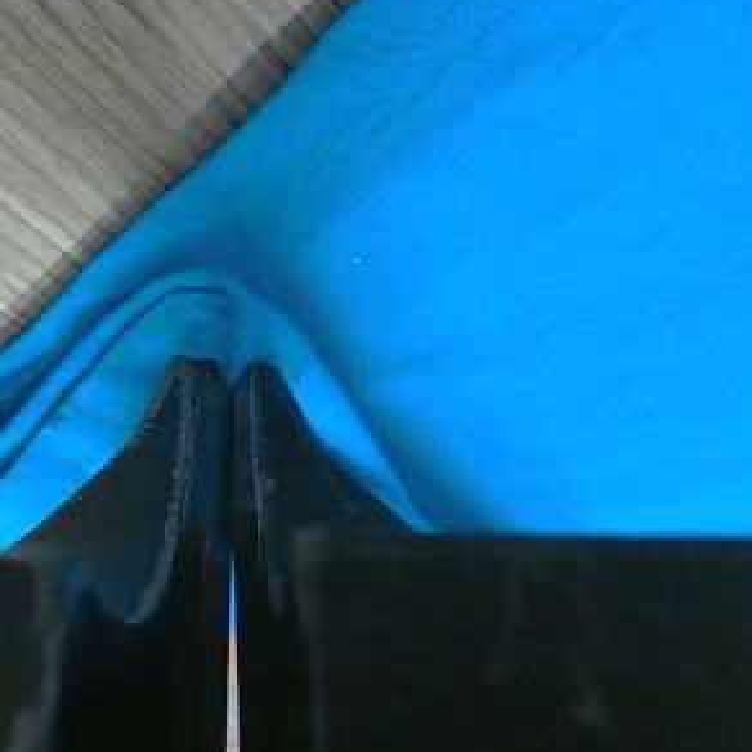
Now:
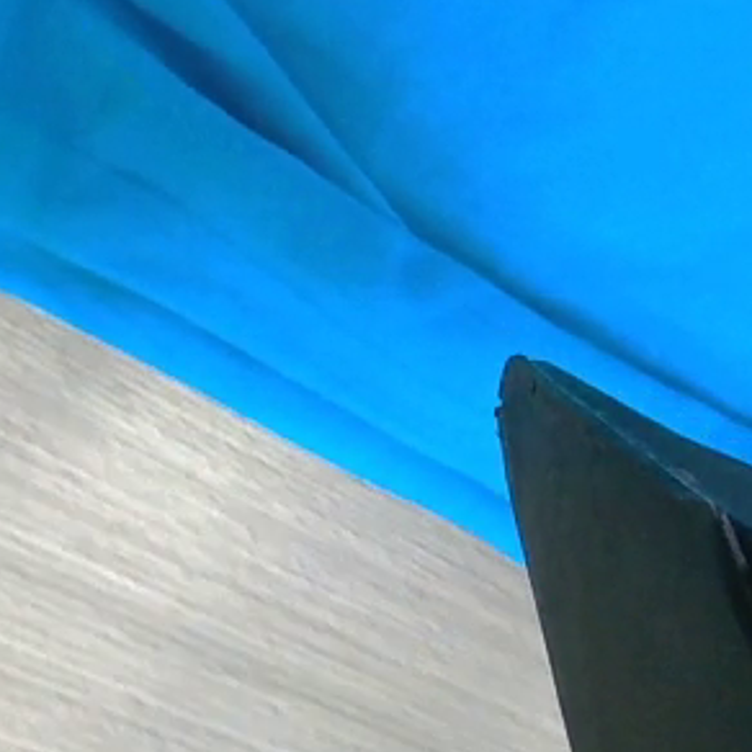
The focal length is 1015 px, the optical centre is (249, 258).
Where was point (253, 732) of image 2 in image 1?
out of view
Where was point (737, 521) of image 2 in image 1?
on the gripper
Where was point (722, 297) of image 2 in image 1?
hidden
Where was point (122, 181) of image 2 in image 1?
hidden
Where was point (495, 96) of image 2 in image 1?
[526, 449]
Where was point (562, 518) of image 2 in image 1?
on the gripper
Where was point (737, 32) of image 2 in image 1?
[730, 425]
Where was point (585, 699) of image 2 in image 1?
on the gripper
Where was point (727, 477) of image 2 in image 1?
on the gripper
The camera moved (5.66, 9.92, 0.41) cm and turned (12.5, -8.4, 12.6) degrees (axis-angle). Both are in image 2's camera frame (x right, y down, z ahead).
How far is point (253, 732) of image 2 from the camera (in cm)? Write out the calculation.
Match in image 1: out of view, so can't triangulate
Depth by eye ≈ 24.2 cm
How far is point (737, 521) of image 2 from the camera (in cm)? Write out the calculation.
Match in image 1: it moves with the camera, so can't triangulate
Depth by eye ≈ 8.5 cm
